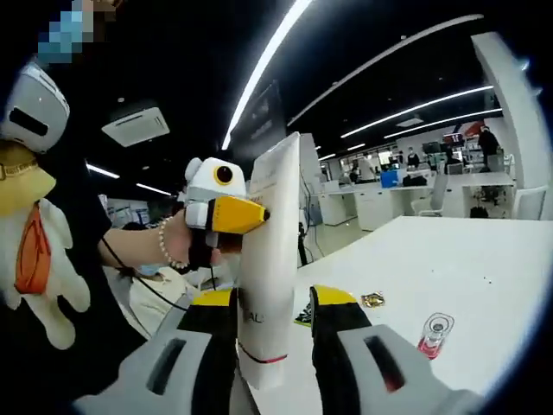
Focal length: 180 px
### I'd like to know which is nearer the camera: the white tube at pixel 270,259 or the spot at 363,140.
the white tube at pixel 270,259

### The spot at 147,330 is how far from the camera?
45.4 centimetres

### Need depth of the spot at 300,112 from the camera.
369.3 centimetres

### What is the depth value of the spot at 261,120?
75.9 centimetres

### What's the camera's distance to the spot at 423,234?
65.5 centimetres

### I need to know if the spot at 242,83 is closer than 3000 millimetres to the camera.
yes

